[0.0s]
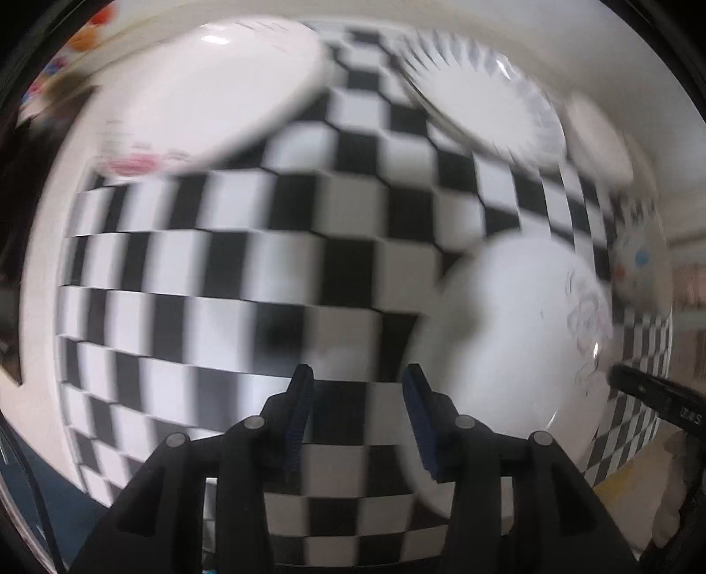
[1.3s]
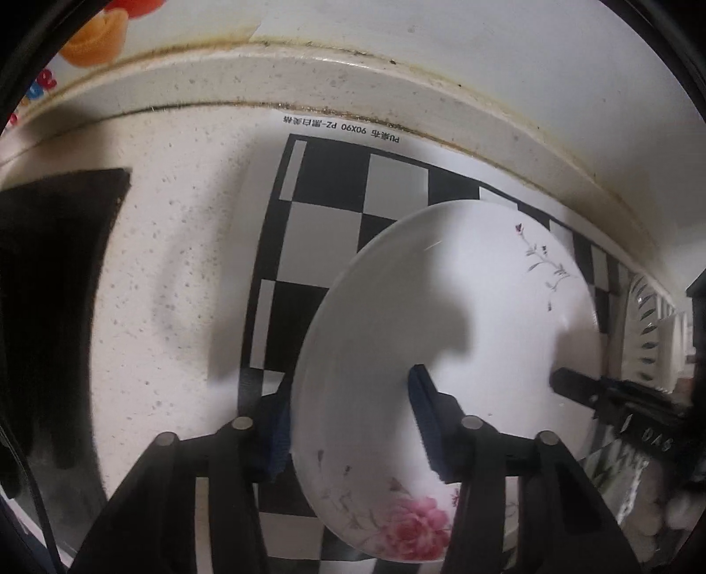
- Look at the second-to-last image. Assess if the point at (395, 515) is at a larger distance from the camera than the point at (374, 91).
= nope
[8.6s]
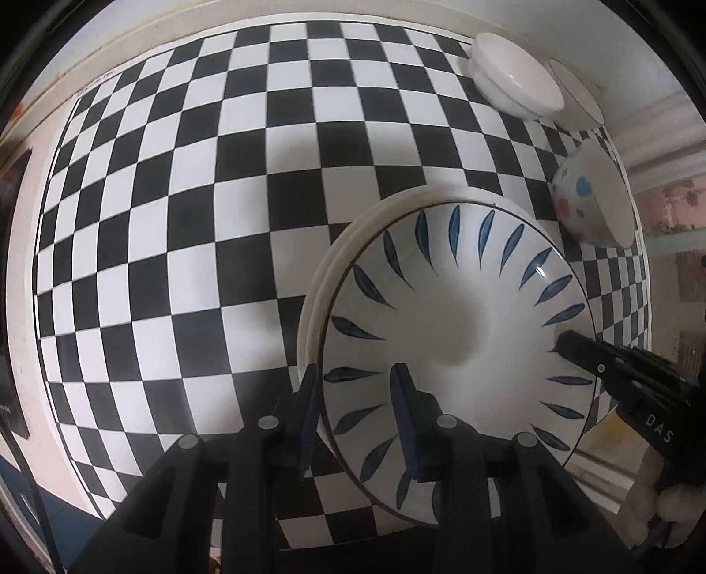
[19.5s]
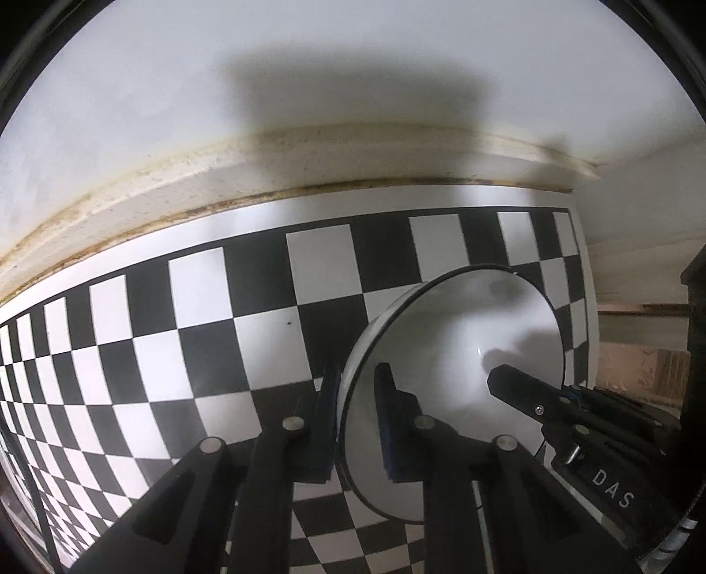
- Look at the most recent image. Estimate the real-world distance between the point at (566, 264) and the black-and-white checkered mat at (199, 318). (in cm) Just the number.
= 31.5
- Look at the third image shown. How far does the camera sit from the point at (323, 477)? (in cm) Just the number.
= 15.4
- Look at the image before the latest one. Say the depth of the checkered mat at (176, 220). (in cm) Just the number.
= 14.4
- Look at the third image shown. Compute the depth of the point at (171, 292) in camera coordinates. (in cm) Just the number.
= 14.3
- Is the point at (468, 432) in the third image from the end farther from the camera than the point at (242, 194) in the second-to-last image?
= nope
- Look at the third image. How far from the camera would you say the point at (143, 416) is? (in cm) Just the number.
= 13.3
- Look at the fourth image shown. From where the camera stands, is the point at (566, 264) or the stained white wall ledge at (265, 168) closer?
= stained white wall ledge at (265, 168)
